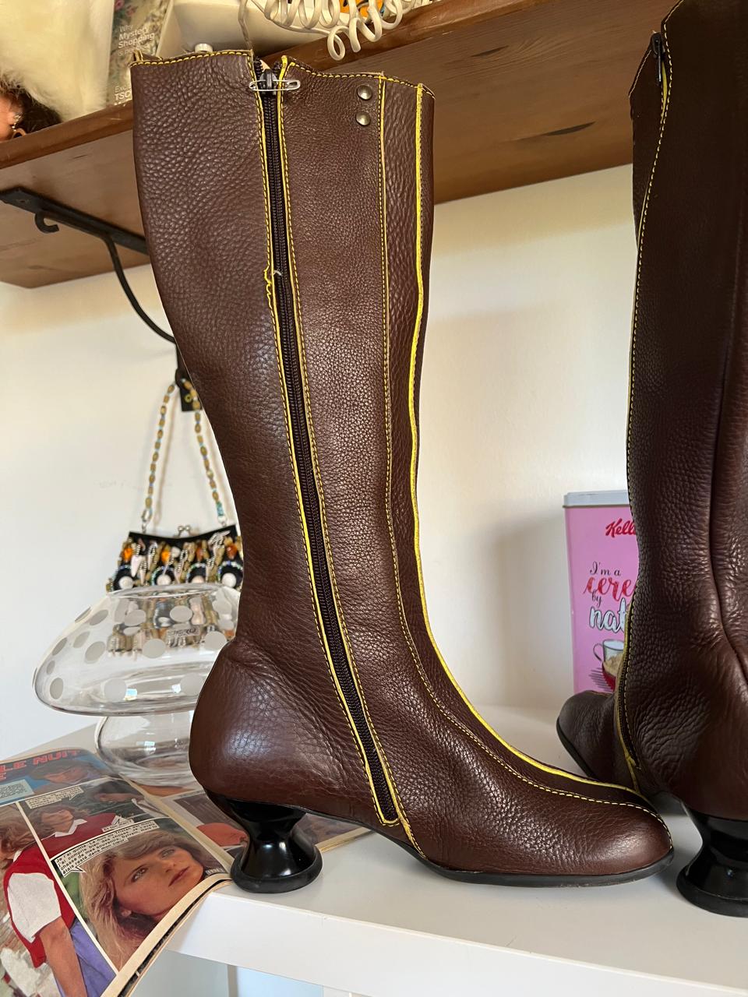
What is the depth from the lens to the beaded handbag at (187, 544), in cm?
97.2
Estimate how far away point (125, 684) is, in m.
0.680
